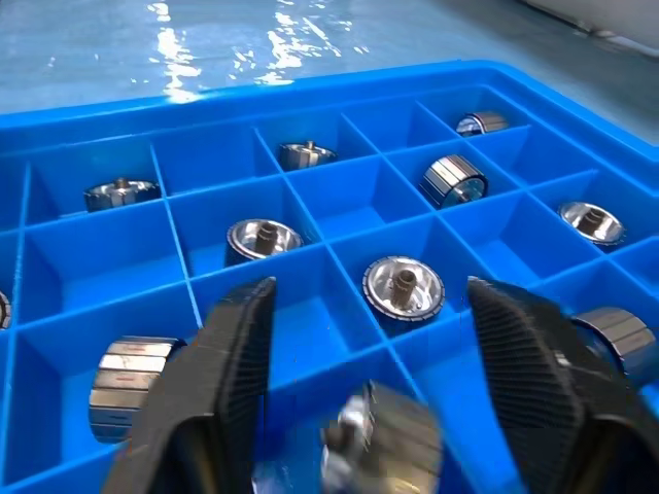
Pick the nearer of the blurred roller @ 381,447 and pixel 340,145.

Measured from the camera, the closer of the blurred roller @ 381,447 and pixel 340,145 is the blurred roller @ 381,447.

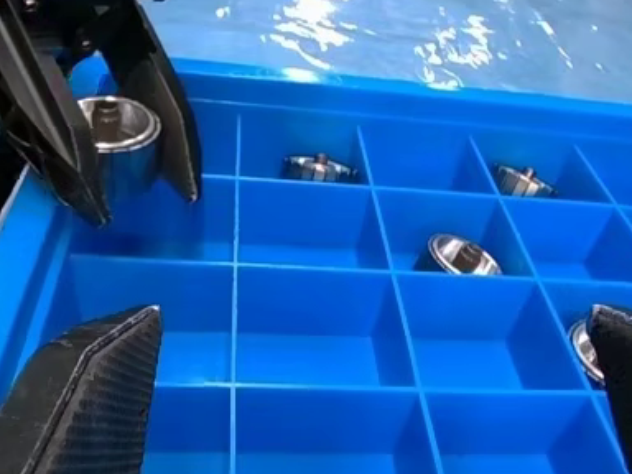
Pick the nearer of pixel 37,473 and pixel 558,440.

Measured from the camera, the closer of pixel 37,473 and pixel 558,440 is pixel 37,473.

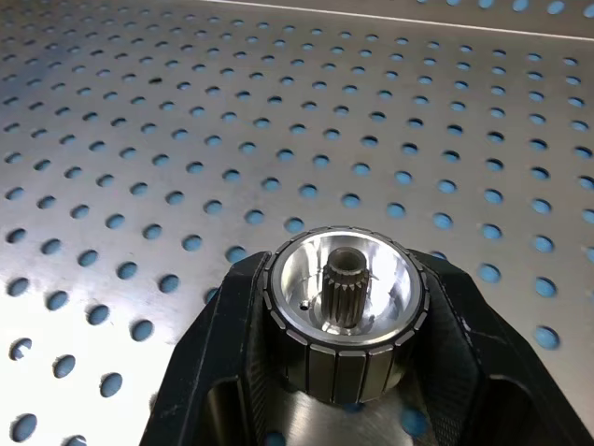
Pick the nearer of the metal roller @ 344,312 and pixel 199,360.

Measured from the camera, the closer of the metal roller @ 344,312 and pixel 199,360 is pixel 199,360.

